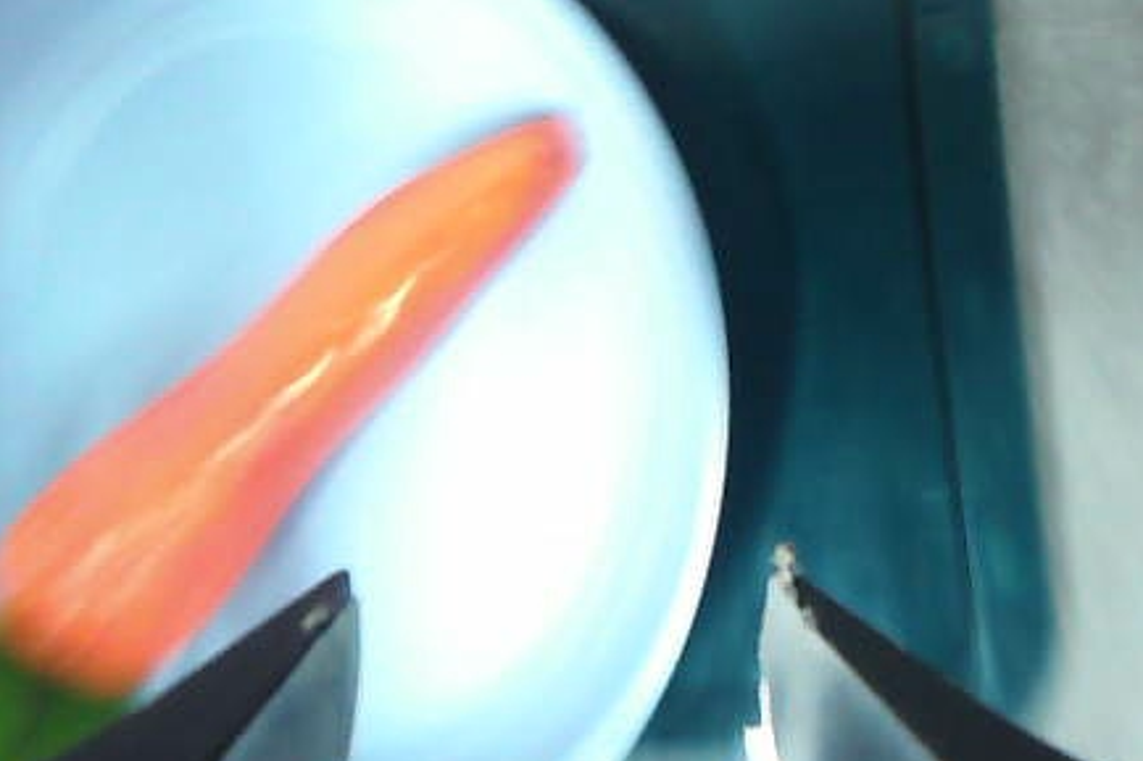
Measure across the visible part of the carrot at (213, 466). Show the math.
Actual size ≈ 13.8 cm
Endpoints: (20, 659), (561, 119)
Apparent size = √((561 − 20)² + (659 − 119)²) = 764 px
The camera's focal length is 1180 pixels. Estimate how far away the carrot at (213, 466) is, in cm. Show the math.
Depth = focal length × actual size / apparent size = 1180 × 13.8 / 764 = 21.3 cm
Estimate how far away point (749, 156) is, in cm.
20.0
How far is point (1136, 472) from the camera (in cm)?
18.5
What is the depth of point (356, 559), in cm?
23.2
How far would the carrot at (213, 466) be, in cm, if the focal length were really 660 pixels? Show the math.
Depth = focal length × actual size / apparent size = 660 × 13.8 / 764 = 11.9 cm
